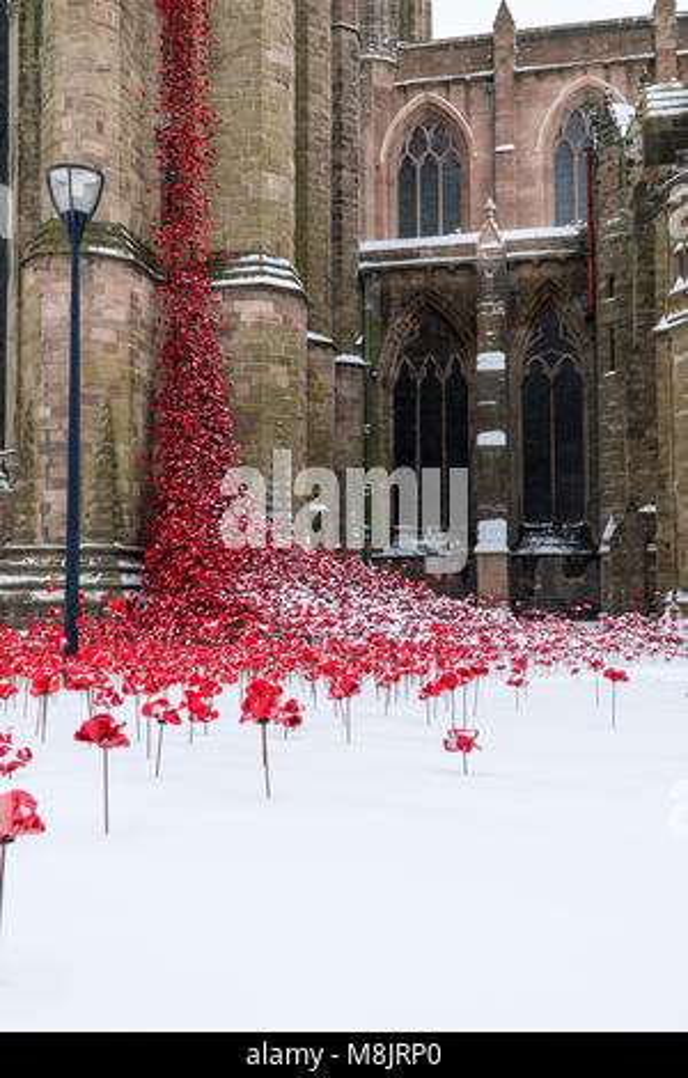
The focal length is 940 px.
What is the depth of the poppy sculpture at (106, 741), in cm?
283.6
